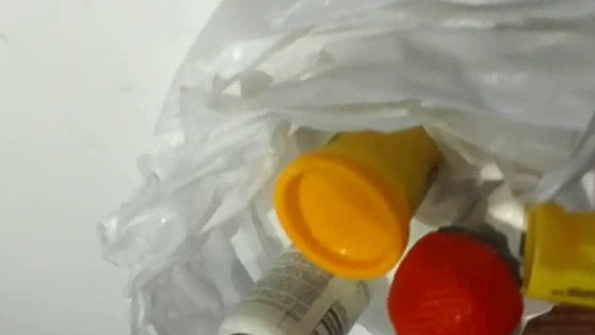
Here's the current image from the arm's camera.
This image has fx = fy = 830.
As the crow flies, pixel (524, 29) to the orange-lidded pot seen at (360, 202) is 85 mm.
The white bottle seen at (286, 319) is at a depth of 335 mm.
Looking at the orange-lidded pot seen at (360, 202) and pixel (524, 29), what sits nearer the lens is pixel (524, 29).
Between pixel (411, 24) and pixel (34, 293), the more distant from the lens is pixel (34, 293).
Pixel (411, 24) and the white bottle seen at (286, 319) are 144 mm apart.
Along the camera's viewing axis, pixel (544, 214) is 245 mm out.
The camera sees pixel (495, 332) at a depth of 266 mm.
